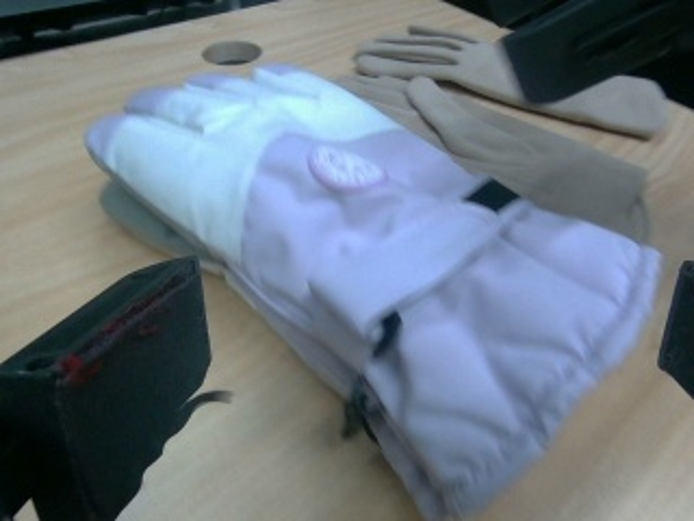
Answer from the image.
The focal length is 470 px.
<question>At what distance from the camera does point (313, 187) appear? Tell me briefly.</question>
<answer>The camera is separated from point (313, 187) by 17.0 centimetres.</answer>
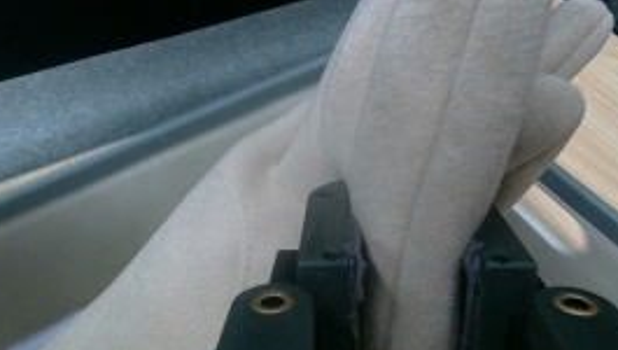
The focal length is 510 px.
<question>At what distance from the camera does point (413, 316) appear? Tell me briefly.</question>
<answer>The camera is separated from point (413, 316) by 8.5 centimetres.</answer>
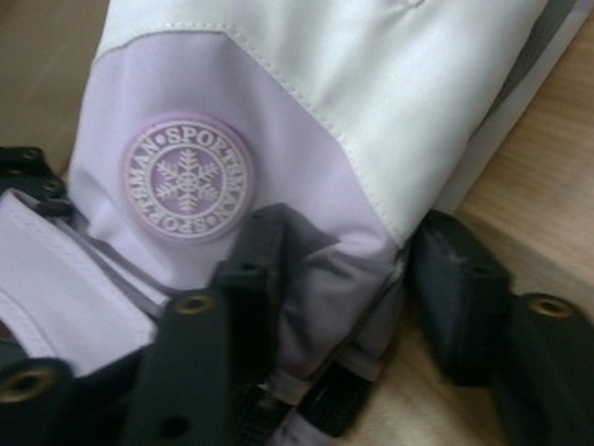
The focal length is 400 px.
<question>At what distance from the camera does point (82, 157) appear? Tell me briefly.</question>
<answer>The camera is separated from point (82, 157) by 11.4 centimetres.</answer>
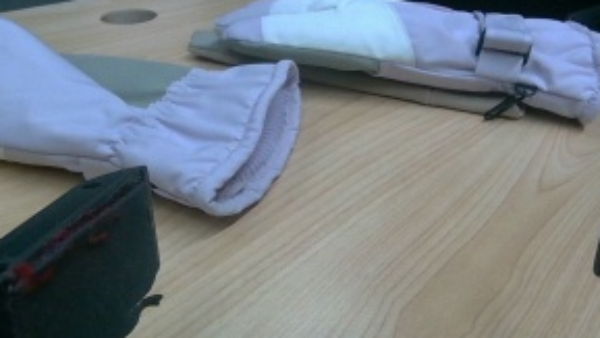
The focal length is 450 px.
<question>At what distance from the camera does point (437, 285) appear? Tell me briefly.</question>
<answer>The camera is separated from point (437, 285) by 16.4 centimetres.</answer>
